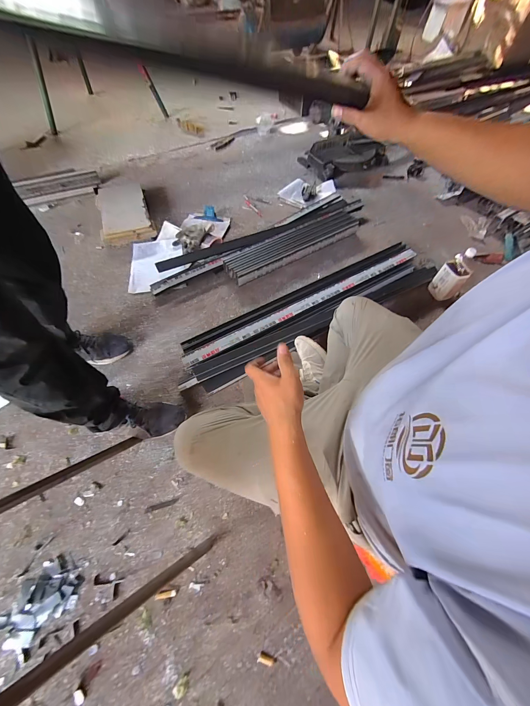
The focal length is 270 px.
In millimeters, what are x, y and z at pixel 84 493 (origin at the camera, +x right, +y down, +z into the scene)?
(-480, 372, 725)

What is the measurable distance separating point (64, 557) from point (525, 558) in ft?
2.93

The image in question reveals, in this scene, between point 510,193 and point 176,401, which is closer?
point 510,193

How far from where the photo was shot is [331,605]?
0.26 meters

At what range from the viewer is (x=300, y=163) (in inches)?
65.67

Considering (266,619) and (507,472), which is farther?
(266,619)

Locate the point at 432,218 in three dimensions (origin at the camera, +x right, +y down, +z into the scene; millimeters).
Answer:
(880, -715, 1443)

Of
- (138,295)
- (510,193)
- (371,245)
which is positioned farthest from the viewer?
(371,245)

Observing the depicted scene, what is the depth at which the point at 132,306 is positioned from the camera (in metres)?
1.05

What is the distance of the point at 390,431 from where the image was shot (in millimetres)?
275

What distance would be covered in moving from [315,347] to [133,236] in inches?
37.24

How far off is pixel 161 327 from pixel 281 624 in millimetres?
910

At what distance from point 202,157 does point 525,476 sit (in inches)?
76.24

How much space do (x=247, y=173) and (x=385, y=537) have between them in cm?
179.3

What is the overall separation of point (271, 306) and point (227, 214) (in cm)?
67.3

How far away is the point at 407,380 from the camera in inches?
12.18

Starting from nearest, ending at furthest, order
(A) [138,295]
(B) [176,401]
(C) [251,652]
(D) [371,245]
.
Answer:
(C) [251,652] < (B) [176,401] < (A) [138,295] < (D) [371,245]

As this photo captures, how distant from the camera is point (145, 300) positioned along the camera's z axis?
3.492 feet

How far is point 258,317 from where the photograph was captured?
979mm

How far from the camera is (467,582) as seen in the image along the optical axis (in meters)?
0.14

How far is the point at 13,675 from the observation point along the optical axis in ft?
1.82

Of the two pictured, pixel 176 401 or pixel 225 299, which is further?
pixel 225 299

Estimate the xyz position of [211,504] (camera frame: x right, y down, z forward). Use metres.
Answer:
(-0.142, 0.403, 0.721)
